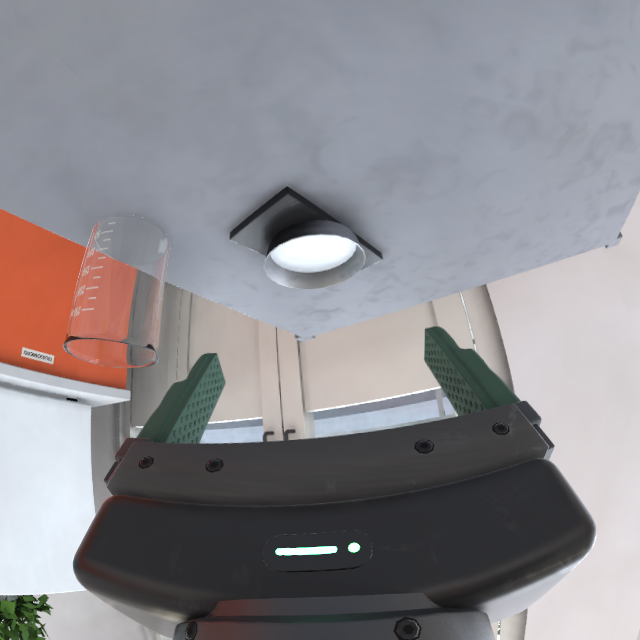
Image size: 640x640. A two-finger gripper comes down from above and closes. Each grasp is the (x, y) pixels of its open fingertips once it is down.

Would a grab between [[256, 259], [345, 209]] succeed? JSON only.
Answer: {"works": true}

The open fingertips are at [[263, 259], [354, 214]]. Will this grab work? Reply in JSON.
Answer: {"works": true}

